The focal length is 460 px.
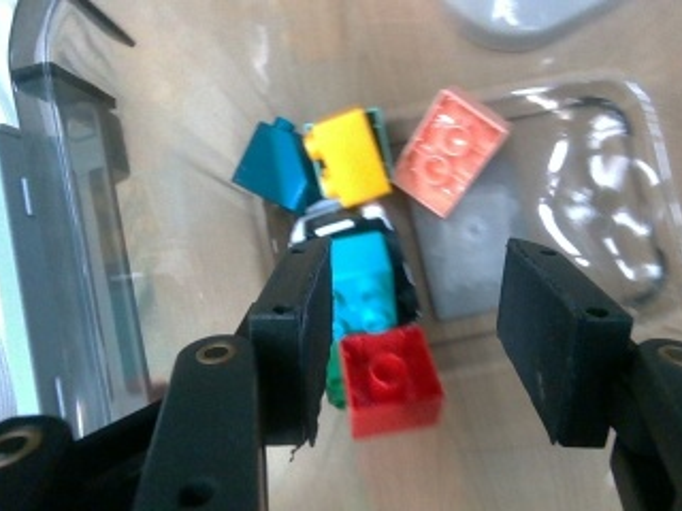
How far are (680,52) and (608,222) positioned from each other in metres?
0.09

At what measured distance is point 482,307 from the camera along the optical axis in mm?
217

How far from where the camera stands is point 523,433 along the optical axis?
0.699 ft

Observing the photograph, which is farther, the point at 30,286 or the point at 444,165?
the point at 444,165

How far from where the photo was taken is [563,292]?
0.254 feet

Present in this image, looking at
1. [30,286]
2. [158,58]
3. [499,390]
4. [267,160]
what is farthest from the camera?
[158,58]

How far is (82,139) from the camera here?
0.389ft

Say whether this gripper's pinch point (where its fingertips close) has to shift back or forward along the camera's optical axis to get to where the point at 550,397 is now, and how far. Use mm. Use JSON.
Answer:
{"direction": "back", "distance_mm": 33}

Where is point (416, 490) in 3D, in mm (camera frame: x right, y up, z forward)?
(36, -111, 216)

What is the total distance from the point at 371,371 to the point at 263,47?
174mm

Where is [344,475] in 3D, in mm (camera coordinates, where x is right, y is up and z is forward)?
(2, -105, 219)

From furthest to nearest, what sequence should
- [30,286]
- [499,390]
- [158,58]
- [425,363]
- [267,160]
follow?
1. [158,58]
2. [499,390]
3. [267,160]
4. [425,363]
5. [30,286]

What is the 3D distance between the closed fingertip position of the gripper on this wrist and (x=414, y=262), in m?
0.11

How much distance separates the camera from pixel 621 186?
8.48 inches

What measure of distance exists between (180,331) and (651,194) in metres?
0.24

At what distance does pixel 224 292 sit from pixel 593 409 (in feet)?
0.61

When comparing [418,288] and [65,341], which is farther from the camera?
[418,288]

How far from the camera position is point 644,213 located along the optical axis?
0.701ft

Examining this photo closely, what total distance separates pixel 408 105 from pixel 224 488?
0.21 meters

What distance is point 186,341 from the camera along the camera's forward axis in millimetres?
231

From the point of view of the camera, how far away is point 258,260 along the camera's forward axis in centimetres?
23.0

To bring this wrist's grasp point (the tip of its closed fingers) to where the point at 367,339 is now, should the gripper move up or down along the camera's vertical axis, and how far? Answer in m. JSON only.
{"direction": "down", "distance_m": 0.024}

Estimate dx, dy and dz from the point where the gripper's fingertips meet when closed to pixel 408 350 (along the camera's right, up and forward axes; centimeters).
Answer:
(0.7, -2.7, 5.0)

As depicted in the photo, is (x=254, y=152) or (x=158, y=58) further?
(x=158, y=58)

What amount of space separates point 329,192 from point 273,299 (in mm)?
101

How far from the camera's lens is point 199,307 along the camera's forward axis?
23.2 cm

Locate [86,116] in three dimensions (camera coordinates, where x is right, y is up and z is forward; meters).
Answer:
(-0.063, 0.035, 0.119)
